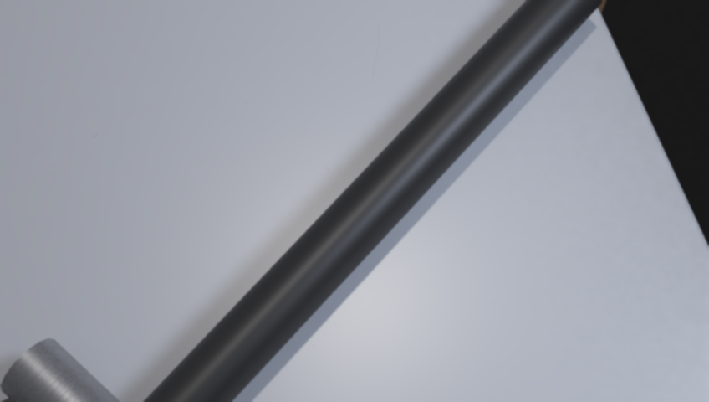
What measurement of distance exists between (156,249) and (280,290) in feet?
0.210

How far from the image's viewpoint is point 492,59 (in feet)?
1.598

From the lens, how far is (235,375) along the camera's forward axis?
44.5cm

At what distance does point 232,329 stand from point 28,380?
0.251 feet

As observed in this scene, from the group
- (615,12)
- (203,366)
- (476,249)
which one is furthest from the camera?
(615,12)

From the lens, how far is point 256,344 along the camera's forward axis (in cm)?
44.8

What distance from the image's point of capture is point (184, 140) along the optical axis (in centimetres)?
50.4

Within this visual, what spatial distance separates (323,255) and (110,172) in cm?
10.4

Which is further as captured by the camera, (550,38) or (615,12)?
(615,12)

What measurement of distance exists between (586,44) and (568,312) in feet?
0.396

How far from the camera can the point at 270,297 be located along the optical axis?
45.2 centimetres

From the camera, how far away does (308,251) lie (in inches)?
18.05

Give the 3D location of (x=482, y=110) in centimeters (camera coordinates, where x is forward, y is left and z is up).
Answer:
(48.3, -5.2, 3.6)

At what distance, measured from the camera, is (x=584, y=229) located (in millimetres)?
491

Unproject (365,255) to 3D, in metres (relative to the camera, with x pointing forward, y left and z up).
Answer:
(0.469, -0.004, -0.021)

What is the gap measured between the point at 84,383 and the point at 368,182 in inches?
5.21

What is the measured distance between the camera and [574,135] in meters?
0.506

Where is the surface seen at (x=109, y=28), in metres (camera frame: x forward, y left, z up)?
(0.522, 0.107, 0.075)

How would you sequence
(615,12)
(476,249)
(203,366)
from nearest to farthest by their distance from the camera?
(203,366) < (476,249) < (615,12)

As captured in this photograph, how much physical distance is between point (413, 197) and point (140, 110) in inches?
4.92

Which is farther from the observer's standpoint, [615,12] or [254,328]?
[615,12]

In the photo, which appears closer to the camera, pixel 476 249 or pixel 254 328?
pixel 254 328

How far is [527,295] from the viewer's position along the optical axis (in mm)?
482
